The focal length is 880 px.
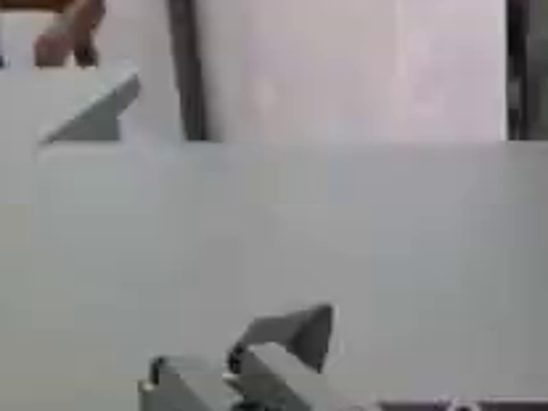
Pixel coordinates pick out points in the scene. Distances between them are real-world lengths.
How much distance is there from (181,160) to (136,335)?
0.730 feet

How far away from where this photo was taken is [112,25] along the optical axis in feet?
6.44

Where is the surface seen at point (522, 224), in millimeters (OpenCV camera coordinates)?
(142, 11, 487)

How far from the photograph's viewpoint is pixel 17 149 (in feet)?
2.29

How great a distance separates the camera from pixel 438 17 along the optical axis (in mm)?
1715

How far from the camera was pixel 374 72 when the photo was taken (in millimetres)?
1808

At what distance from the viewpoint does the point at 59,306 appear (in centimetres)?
47.4

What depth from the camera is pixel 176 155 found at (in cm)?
64.7

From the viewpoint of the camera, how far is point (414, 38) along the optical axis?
1749 mm

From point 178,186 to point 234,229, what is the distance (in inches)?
3.24

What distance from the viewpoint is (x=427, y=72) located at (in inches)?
69.73

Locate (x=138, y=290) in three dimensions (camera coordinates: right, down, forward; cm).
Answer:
(-6.5, 4.2, 47.7)

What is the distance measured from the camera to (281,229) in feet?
1.71

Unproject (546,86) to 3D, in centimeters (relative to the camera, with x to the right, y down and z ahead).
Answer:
(47.4, -20.5, 146.0)
